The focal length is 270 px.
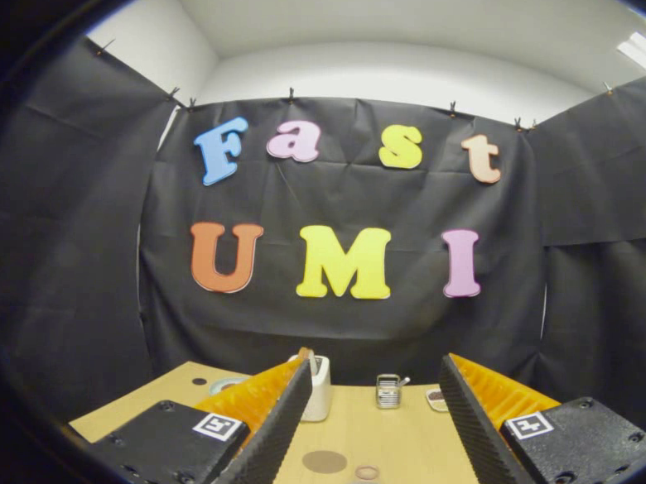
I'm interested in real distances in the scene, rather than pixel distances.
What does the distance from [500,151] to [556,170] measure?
302 millimetres

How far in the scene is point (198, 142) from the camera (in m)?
1.147

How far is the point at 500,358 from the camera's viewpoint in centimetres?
86.4

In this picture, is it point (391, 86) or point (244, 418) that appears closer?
point (244, 418)

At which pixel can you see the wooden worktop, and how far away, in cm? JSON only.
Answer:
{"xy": [409, 445], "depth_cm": 44.3}

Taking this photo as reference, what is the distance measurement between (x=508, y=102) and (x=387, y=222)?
1186mm

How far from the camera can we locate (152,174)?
1091mm

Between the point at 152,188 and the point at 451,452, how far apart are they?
154.8cm

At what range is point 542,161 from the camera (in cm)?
94.6

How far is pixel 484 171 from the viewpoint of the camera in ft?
3.402

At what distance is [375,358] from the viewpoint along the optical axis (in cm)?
90.6

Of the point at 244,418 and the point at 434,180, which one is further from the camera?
the point at 434,180

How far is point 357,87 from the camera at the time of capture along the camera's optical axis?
119.0 cm

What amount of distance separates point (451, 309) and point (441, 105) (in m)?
1.153

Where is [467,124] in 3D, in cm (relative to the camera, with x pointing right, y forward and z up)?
(68.8, 110.6, 70.2)

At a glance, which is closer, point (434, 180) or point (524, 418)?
point (524, 418)

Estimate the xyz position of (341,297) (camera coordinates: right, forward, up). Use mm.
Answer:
(64, 965, -230)

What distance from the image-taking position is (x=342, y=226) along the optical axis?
1.036 meters
